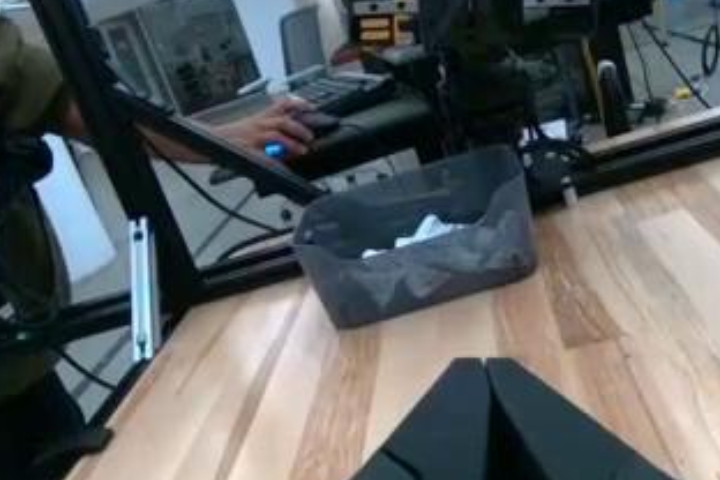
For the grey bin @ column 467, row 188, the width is 19 cm.
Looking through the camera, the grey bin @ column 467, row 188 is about 70 cm away.
